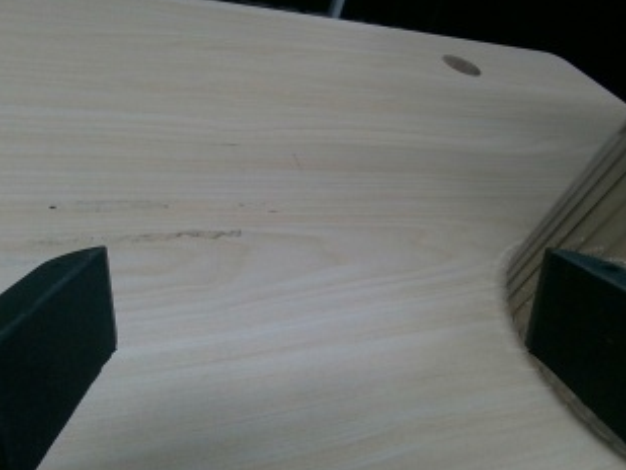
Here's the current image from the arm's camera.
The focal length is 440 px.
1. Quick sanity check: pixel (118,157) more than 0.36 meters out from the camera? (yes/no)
No.
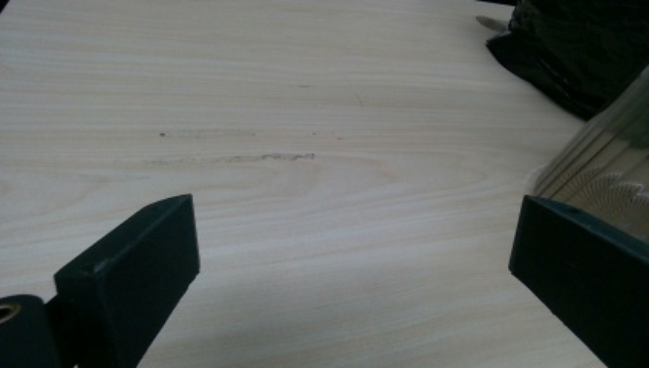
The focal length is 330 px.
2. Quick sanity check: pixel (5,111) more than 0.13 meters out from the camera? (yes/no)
Yes.
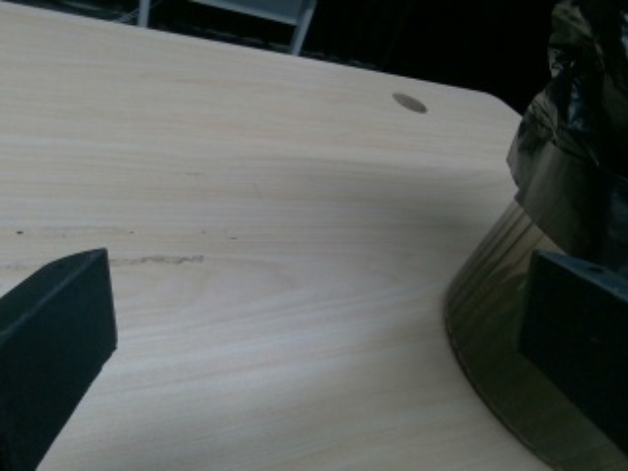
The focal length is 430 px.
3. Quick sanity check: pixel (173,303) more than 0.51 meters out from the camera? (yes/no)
No.
